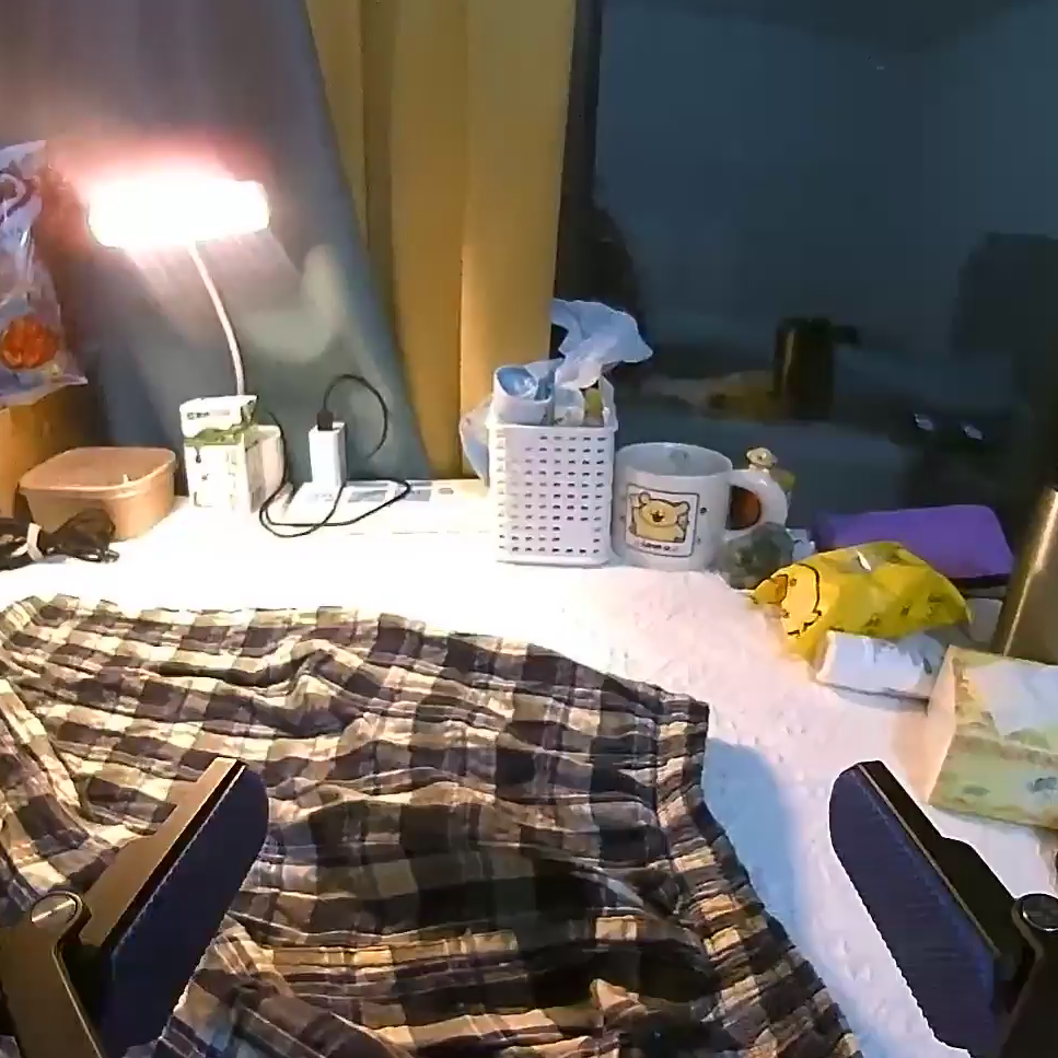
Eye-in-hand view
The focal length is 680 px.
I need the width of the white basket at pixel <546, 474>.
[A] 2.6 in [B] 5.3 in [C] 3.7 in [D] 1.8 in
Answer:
C
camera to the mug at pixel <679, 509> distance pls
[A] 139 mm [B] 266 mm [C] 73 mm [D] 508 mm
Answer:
D
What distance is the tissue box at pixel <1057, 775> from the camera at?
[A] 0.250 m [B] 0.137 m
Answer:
A
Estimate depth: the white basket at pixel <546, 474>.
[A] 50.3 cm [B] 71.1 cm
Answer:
A
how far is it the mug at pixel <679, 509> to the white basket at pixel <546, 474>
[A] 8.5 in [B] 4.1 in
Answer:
B
